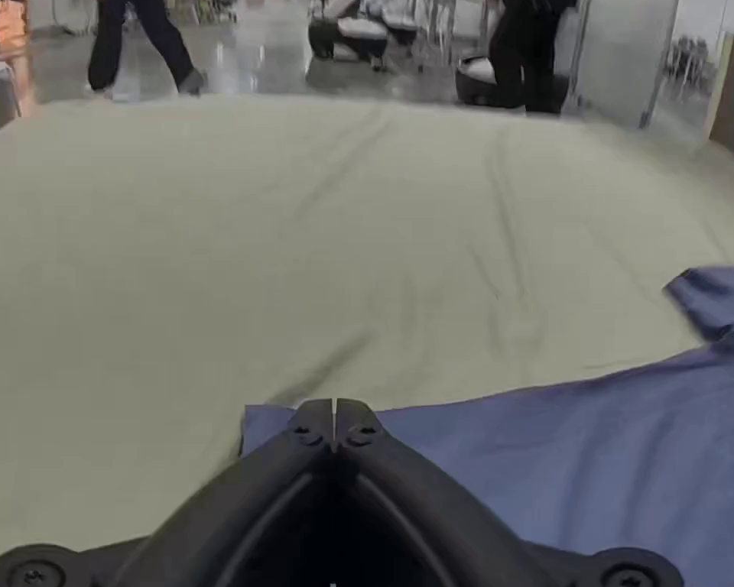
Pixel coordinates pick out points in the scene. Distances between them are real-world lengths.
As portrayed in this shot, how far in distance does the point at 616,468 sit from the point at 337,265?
30.5 centimetres

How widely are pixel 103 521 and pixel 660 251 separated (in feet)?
2.158

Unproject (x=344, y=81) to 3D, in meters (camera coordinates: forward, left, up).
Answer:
(2.990, 0.157, 1.589)

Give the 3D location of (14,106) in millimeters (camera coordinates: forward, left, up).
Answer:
(1569, 1798, 876)

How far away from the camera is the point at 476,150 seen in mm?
734

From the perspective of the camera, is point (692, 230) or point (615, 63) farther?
point (615, 63)

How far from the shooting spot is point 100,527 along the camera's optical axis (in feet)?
0.671

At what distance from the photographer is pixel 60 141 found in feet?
2.068

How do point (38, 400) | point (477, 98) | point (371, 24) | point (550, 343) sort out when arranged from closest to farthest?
point (38, 400) < point (550, 343) < point (477, 98) < point (371, 24)

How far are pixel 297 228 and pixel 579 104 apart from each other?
11.828 feet

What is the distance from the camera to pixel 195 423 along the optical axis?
27.4 cm

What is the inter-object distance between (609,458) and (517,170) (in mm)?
525

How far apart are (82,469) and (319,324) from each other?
8.46 inches

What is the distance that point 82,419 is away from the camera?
0.257 meters

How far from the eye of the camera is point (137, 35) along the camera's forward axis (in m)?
4.766

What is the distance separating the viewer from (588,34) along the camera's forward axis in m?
2.807

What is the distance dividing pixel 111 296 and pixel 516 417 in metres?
0.353

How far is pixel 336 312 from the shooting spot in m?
0.376

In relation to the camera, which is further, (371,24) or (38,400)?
(371,24)

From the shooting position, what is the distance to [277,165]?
606mm

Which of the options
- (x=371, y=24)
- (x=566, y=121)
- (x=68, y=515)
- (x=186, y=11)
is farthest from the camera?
(x=186, y=11)

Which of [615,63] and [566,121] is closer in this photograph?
[566,121]

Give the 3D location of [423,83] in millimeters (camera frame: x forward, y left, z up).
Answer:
(3136, -468, 1641)
